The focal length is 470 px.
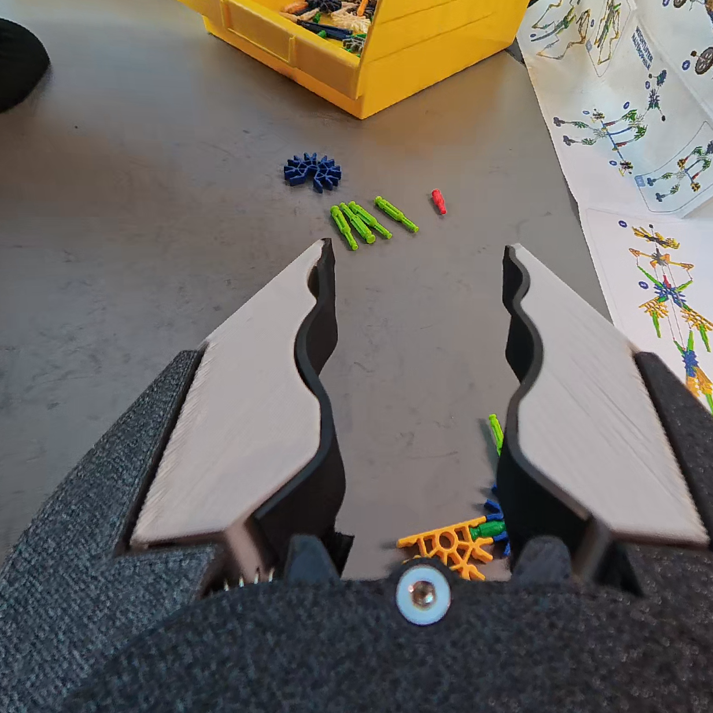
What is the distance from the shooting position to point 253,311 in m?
0.11

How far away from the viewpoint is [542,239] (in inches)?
11.82

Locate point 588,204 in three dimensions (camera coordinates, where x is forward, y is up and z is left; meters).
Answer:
(0.323, 0.118, -0.179)

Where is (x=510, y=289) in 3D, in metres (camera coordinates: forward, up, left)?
(0.121, 0.019, -0.043)

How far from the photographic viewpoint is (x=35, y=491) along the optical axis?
0.663ft

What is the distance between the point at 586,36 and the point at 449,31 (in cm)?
19.0

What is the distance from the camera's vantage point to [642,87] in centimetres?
34.8

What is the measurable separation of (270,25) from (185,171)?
0.450ft

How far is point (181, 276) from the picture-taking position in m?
0.26

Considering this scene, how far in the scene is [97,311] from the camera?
0.25 metres

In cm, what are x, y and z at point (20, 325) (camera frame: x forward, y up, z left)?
(23.9, 1.8, 15.1)

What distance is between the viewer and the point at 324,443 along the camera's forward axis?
0.255 feet

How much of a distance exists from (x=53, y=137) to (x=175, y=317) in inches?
6.82

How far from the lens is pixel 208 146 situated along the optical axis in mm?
323

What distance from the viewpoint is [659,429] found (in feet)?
0.24

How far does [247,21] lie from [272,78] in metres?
0.04
